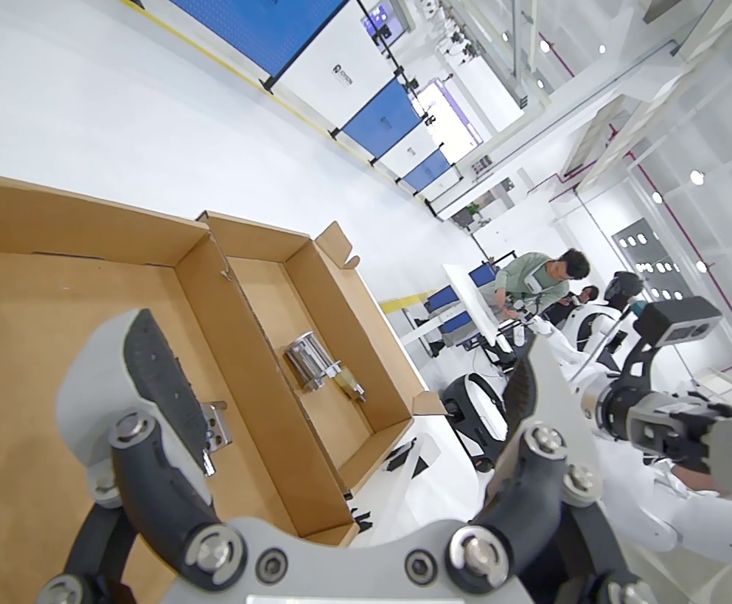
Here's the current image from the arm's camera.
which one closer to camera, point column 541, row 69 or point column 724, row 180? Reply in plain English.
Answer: point column 724, row 180
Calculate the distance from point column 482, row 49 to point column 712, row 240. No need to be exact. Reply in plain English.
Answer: Best guess: 5.0 m.
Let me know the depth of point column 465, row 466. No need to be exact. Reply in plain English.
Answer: Somewhere near 0.7 m.
